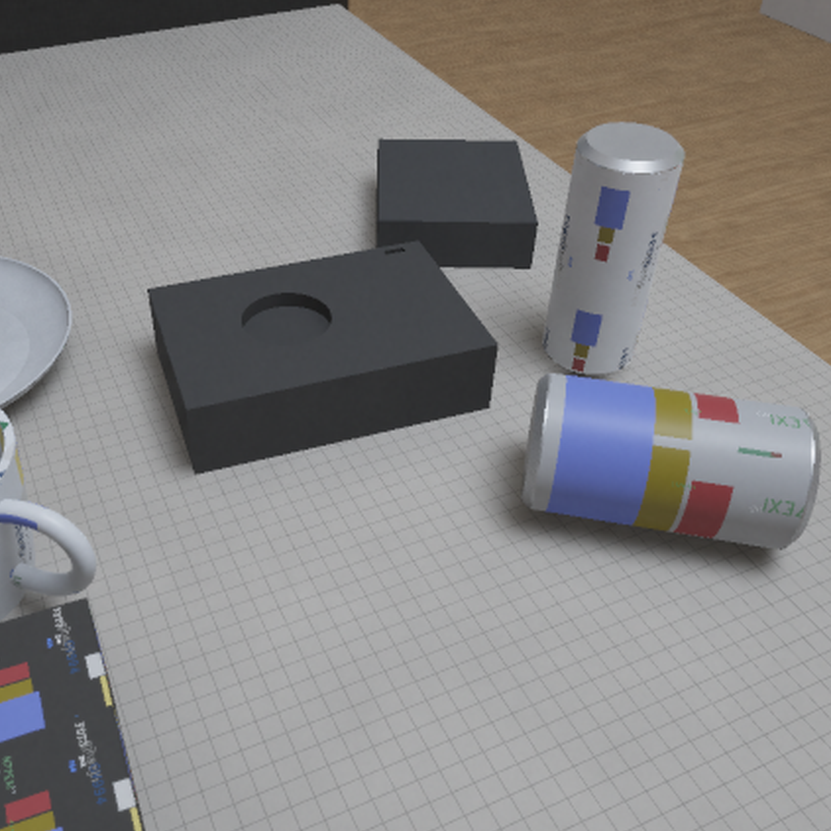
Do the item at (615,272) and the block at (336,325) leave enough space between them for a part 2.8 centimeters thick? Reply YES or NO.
YES

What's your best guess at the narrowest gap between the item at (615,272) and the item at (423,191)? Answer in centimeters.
~6.6 centimeters

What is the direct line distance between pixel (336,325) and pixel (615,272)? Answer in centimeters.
~14.9 centimeters

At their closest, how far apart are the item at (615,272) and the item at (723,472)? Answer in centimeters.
~6.2 centimeters

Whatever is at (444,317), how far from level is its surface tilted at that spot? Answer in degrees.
~0 deg

